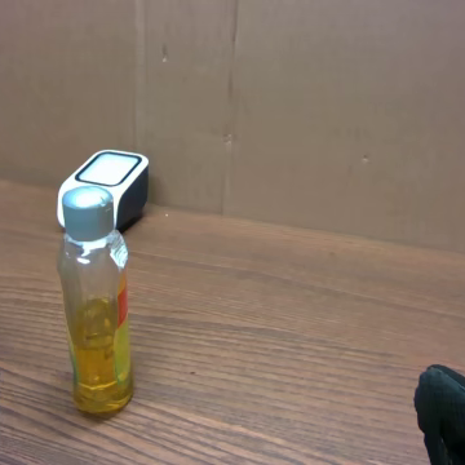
Tell me: right or left, which direction moves the gripper away from the bottle near (93, 257)?
right
As seen in the picture, which way should the gripper move horizontally to close the gap between itself and the silver cap near (87, 200)?
left
